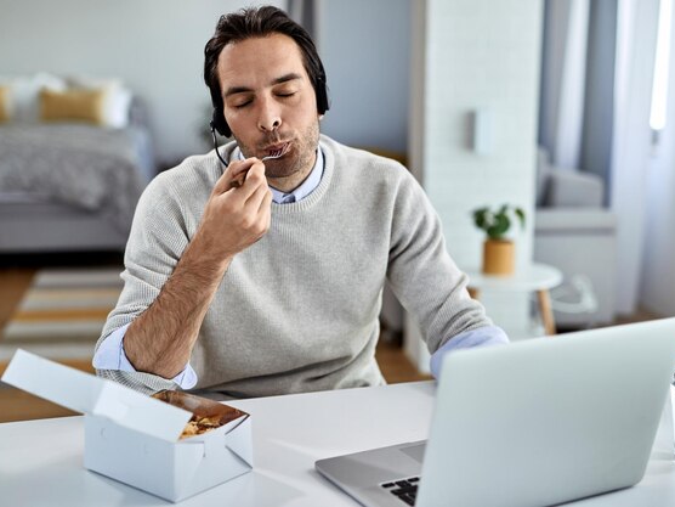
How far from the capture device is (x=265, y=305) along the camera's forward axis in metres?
1.58

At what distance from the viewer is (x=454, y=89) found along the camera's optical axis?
3.35m

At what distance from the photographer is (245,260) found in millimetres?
1588

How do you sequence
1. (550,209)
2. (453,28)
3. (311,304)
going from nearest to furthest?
(311,304), (453,28), (550,209)

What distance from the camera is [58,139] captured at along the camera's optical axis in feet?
18.8

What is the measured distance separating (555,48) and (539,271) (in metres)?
2.03

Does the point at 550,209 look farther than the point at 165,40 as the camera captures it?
No

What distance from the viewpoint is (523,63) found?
11.1 feet

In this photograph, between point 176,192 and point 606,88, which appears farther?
point 606,88

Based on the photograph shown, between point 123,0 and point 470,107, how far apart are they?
15.7ft

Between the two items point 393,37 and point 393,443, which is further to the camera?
point 393,37

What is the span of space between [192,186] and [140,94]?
245 inches

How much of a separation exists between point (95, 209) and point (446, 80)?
2794 mm

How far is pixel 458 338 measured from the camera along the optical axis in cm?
152

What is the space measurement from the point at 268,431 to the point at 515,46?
7.97 ft

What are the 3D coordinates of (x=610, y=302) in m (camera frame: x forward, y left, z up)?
(4.09, -1.15, -0.21)

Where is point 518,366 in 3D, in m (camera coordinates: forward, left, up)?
(0.92, -0.17, -0.11)

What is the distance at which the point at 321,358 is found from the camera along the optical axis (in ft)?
5.34

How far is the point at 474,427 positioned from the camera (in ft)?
3.00

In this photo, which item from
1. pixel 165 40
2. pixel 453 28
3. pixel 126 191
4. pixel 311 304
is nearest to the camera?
pixel 311 304

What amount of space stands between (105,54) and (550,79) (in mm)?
3806

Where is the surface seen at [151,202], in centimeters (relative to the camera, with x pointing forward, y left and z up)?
(155, 30, 8)

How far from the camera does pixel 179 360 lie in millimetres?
1399
